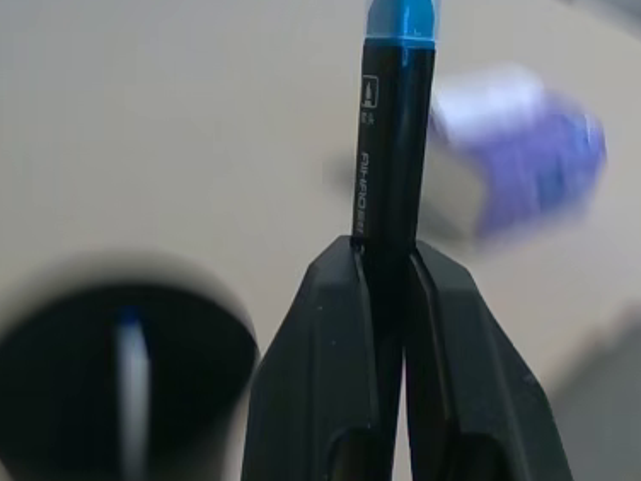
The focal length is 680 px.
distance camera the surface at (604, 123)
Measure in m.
It's about 0.594 metres away.
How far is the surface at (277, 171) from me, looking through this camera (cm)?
About 49.3 centimetres.
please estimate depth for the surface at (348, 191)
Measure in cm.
48.2 centimetres or so.
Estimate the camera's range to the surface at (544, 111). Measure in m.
0.461 metres from the camera.
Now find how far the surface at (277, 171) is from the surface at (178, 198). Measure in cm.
7.7 centimetres
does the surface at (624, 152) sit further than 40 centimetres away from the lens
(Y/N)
Y
